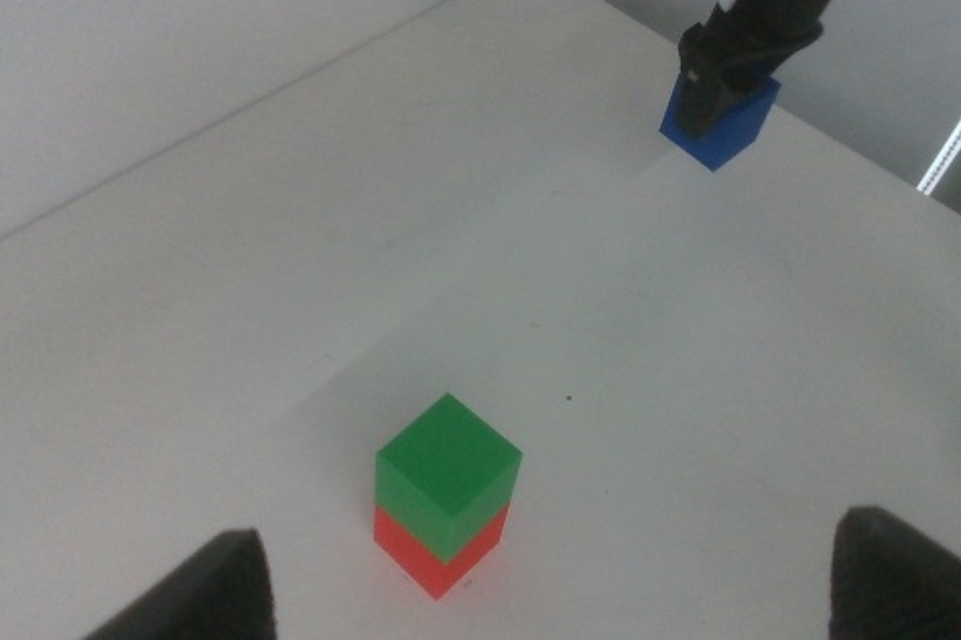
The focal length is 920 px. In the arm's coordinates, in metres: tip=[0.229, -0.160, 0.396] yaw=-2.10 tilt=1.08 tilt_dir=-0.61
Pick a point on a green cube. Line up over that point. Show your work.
Green cube: pixel (447, 464)
Going straight down, the gripper lands: below the picture
Gap right in the picture ~ -0.007 m
Gap up in the picture ~ 0.182 m
Picture right, in the arm's axes = (cos(yaw), sin(yaw)) = (cos(-2.10), sin(-2.10)) = (-0.505, -0.863)
Picture up, in the arm's axes = (-sin(yaw), cos(yaw)) = (0.863, -0.505)
Move = gap right * picture right + gap up * picture up = -0.007 * (-0.505, -0.863) + 0.182 * (0.863, -0.505) = (0.161, -0.086) m
Target = tip + move = (0.229, -0.160) + (0.161, -0.086) = (0.390, -0.246) m
Length of the move = sqrt(0.161**2 + (-0.086)**2) = 0.183 m
Lined up to begin with (within 0.02 m)? 0.183 >= 0.02, so no
